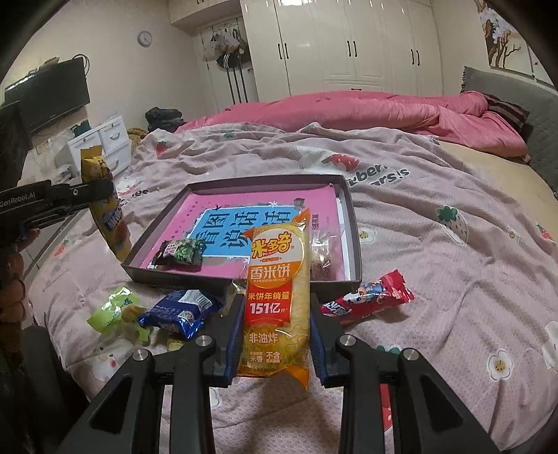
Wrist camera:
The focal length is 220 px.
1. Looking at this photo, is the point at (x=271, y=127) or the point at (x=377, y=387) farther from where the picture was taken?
the point at (x=271, y=127)
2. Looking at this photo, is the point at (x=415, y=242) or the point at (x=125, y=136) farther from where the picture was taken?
the point at (x=125, y=136)
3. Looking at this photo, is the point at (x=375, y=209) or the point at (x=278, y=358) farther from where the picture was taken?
the point at (x=375, y=209)
